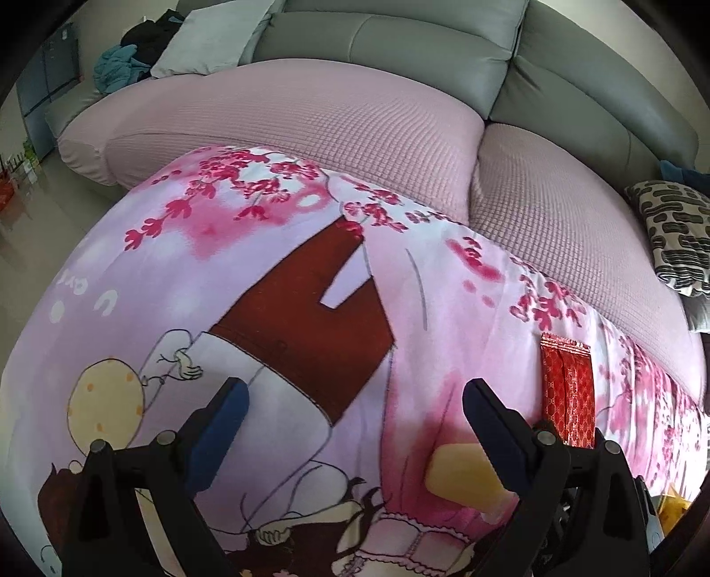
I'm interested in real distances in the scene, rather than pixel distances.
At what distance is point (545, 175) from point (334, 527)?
19.43 inches

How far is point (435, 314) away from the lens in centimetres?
15.7

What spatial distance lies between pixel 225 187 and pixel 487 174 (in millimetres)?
343

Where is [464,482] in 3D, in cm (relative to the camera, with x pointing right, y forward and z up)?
(5.5, 10.6, -8.8)

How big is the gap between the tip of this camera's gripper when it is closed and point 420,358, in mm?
38

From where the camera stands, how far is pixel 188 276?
0.143 metres

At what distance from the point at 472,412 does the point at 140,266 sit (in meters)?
0.211

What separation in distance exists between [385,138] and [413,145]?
3.7cm

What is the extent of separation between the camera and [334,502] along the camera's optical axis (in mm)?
100

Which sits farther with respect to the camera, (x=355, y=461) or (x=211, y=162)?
(x=211, y=162)

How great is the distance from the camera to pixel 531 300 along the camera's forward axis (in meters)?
0.180

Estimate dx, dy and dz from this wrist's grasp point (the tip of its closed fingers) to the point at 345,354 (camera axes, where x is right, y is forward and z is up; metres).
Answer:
(-0.004, 0.003, 0.010)

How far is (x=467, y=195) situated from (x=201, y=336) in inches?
12.85

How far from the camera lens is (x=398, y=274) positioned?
0.549 ft

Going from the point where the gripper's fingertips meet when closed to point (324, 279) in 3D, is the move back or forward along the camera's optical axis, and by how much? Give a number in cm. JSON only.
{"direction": "forward", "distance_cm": 2.5}

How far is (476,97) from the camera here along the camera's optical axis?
51.1 cm

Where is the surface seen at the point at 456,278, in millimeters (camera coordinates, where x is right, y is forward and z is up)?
(70, 175, 19)

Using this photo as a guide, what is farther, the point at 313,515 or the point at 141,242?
the point at 141,242

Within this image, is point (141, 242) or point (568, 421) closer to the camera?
point (568, 421)

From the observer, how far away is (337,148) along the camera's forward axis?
0.269 meters

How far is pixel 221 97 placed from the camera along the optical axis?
0.337 meters

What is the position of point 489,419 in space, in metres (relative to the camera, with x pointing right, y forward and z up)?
(0.050, 0.086, -0.042)

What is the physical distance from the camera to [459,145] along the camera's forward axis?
34.5 cm

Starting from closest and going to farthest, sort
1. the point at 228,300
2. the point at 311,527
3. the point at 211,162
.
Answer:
the point at 311,527 → the point at 228,300 → the point at 211,162

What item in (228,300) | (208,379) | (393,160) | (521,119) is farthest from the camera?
(521,119)

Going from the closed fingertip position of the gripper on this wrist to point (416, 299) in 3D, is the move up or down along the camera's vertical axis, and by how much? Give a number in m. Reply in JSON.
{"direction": "up", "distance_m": 0.038}

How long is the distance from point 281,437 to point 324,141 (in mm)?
297
